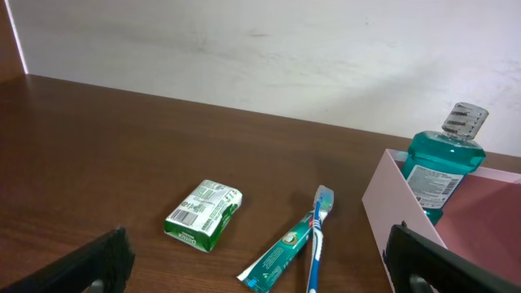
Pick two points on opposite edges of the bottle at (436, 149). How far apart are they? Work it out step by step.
True size ≈ 7.3 cm
Opposite edges: (416, 134), (467, 173)
Size in the image = √((467 - 416)² + (173 - 134)²) = 64 px
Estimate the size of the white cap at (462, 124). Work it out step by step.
True size ≈ 3.4 cm
Opposite edges: (457, 135), (472, 105)
Size in the image = √((472 - 457)² + (135 - 105)²) = 34 px
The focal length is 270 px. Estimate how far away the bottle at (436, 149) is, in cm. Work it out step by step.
Distance = focal length · true size / size in the image = 270 · 7.3 / 64 = 30.8 cm
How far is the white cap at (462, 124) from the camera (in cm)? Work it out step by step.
Distance = focal length · true size / size in the image = 270 · 3.4 / 34 = 27.0 cm
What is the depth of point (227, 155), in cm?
44.9
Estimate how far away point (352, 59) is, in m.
0.56
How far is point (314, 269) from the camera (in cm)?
26.6
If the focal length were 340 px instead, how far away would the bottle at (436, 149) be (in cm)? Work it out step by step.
Distance = focal length · true size / size in the image = 340 · 7.3 / 64 = 38.8 cm
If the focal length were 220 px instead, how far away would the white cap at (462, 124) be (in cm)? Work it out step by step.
Distance = focal length · true size / size in the image = 220 · 3.4 / 34 = 22.0 cm
